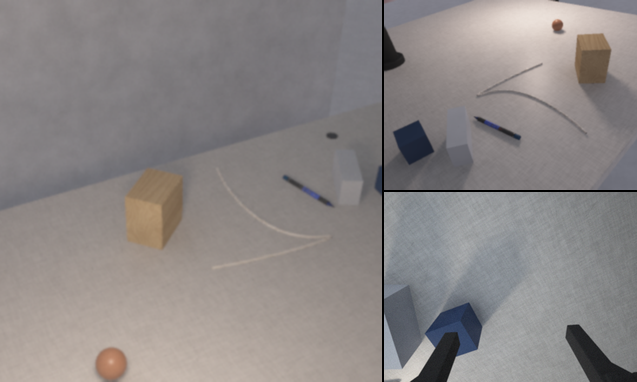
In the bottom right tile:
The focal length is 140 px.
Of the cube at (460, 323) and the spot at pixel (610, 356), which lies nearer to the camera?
The cube at (460, 323).
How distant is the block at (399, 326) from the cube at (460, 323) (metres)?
Around 0.081 metres.
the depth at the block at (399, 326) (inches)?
Around 7.1 inches.
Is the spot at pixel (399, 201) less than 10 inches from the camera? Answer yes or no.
Yes.
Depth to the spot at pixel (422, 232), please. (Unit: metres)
Around 0.175 metres.
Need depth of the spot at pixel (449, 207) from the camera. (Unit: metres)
Around 0.167 metres.
